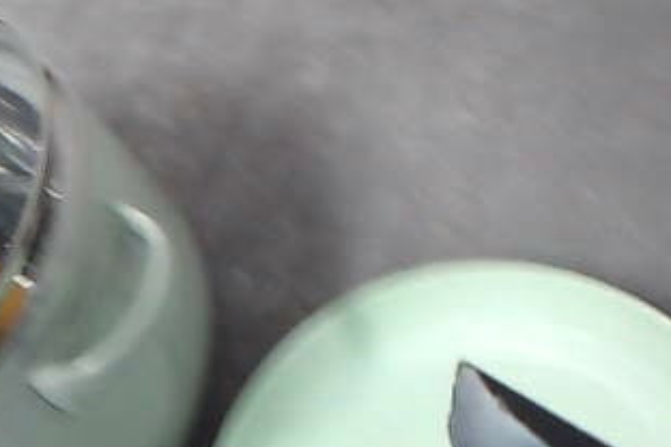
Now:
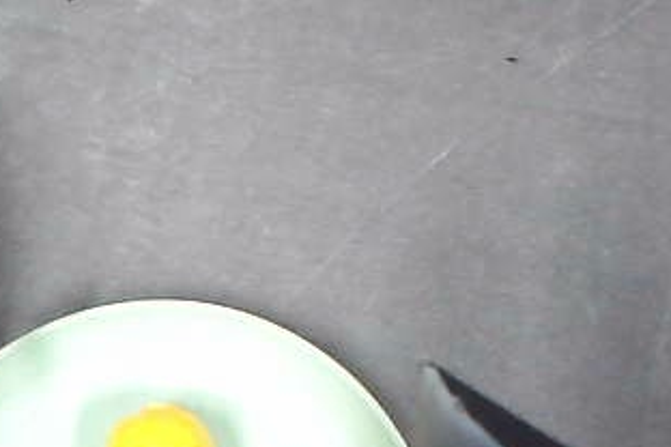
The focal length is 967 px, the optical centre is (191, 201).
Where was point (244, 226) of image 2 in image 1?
[566, 195]
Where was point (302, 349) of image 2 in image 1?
[627, 305]
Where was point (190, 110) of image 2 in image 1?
[506, 89]
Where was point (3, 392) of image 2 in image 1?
[328, 359]
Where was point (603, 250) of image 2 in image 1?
out of view
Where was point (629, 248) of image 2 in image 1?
out of view
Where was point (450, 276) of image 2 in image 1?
out of view
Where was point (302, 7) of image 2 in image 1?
out of view
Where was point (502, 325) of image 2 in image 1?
out of view
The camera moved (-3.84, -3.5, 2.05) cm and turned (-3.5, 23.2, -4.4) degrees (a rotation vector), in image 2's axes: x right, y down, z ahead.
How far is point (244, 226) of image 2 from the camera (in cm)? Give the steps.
In image 1: (566, 195)
Lens distortion: small
Without the rotation = (566, 195) rotated by (3.5, -23.2, 4.4) degrees = (159, 150)
Disparity in x = 159 - 244 = -85 px
Pixels from centre = 159 - 191 = -32 px
Depth = (focal length * move right - pixels from centre * move ahead) / disparity = (967 * (-3.84) - (-32) * 2.05) / (-85) = (-3713.28 - (-65.6)) / (-85) = -3647.68 / (-85) = 42.9 cm
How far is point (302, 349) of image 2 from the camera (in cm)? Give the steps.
In image 1: (627, 305)
Lens distortion: small
Without the rotation = (627, 305) rotated by (3.5, -23.2, 4.4) degrees = (202, 254)
Disparity in x = 202 - 302 = -100 px
Pixels from centre = 202 - 191 = 11 px
Depth = (focal length * move right - pixels from centre * move ahead) / disparity = (967 * (-3.84) - 11 * 2.05) / (-100) = (-3713.28 - 22.55) / (-100) = -3735.83 / (-100) = 37.4 cm
